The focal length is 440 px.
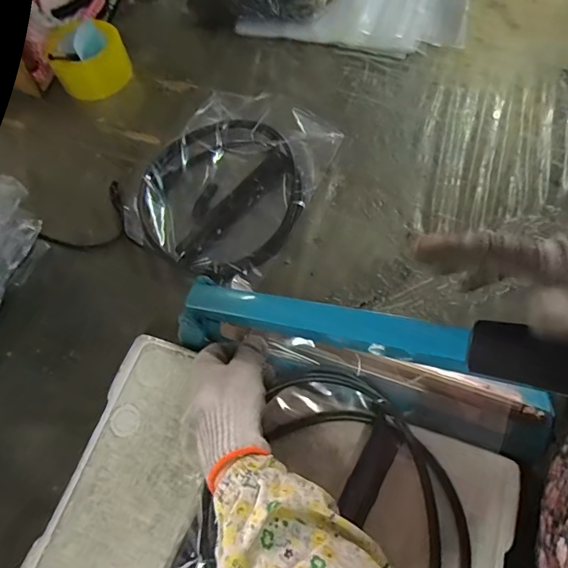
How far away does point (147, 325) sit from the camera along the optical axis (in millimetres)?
558

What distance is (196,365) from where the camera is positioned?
14.88 inches

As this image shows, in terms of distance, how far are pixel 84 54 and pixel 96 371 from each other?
0.488 meters

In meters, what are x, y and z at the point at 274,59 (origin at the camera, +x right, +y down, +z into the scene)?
(-0.016, -0.372, 0.723)

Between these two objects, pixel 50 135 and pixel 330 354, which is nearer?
pixel 330 354

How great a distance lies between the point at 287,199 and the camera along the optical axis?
1.995 ft

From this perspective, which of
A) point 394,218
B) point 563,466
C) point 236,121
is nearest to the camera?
point 563,466

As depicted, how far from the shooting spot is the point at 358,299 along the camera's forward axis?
1.785 ft

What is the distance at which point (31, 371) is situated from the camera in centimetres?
52.5

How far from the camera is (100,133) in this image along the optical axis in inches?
26.93

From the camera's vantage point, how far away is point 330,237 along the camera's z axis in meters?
0.585

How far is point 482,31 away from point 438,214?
38.4 cm

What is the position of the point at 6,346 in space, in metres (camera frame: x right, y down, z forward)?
(-0.345, 0.078, 0.542)

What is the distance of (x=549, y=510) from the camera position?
35.7cm

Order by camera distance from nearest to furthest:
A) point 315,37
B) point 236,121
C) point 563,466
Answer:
point 563,466 < point 236,121 < point 315,37

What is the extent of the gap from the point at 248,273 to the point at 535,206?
0.395 m

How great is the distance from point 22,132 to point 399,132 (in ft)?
1.896

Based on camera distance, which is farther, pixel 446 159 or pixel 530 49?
pixel 530 49

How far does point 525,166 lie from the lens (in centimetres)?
61.6

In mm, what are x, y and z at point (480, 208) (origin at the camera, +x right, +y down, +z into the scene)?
(264, -102, 587)

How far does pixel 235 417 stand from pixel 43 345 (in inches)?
13.29

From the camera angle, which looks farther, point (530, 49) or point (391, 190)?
point (530, 49)

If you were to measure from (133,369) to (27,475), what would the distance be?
17.8 centimetres
